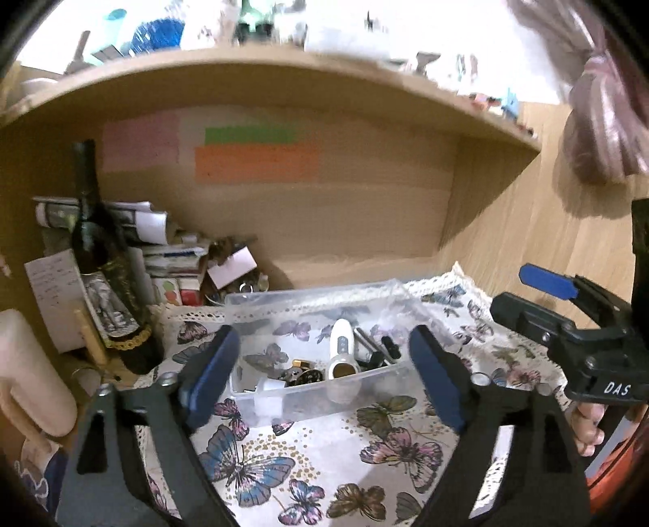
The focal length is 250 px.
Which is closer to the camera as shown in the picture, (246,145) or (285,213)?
(246,145)

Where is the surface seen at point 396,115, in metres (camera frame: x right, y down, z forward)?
(0.115, -0.235, 0.336)

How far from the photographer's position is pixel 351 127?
385 millimetres

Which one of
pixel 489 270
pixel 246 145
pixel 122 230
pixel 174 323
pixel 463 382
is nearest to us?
pixel 463 382

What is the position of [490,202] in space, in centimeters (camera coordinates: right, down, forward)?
(33.0, -11.8, 40.4)

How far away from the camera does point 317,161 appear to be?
0.40 m

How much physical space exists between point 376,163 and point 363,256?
19.1 cm

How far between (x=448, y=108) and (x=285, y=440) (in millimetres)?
400

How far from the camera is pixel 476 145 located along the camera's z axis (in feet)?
1.33

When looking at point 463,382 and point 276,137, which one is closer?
point 463,382

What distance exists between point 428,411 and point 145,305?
38.0 cm

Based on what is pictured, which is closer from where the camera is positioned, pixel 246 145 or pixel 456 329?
pixel 246 145

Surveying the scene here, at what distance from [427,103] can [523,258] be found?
1.050ft

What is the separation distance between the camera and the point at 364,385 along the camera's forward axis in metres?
0.22

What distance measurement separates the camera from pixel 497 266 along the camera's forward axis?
40.0 cm

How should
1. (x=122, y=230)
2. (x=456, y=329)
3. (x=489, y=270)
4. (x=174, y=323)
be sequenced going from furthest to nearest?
1. (x=489, y=270)
2. (x=456, y=329)
3. (x=174, y=323)
4. (x=122, y=230)

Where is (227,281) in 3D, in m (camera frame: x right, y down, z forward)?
(-0.145, 0.029, 0.354)

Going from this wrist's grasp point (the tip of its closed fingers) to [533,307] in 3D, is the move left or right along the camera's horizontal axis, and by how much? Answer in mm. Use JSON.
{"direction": "right", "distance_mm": 113}

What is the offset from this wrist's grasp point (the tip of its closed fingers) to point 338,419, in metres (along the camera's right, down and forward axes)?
(0.017, 0.136, 0.102)

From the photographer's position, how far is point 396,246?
0.53m

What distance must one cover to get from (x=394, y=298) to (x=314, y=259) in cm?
17.6

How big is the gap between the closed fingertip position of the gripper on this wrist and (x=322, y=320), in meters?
0.27

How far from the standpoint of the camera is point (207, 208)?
0.37 m

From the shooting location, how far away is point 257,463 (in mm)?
175

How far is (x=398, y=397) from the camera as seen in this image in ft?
0.86

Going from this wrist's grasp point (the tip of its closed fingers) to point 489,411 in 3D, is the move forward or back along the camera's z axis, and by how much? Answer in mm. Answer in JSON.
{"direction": "back", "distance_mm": 78}

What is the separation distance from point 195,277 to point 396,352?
0.30 metres
